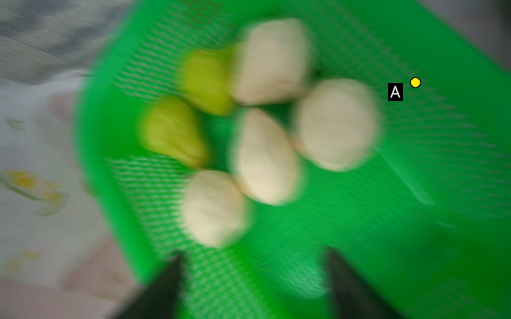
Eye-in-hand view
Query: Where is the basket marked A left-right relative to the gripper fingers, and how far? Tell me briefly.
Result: Just about 4.4 inches right.
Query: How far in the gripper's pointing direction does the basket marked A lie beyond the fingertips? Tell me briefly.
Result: The basket marked A: 2.7 inches.
